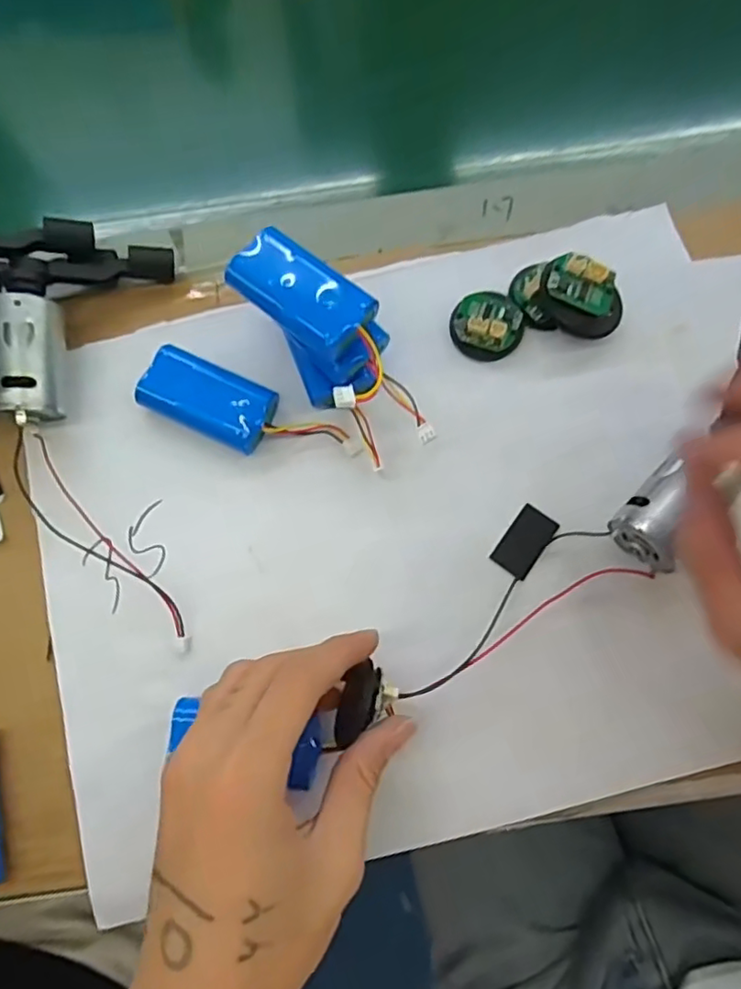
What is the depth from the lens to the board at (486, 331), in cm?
32.1
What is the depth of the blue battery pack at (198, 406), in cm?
31.1
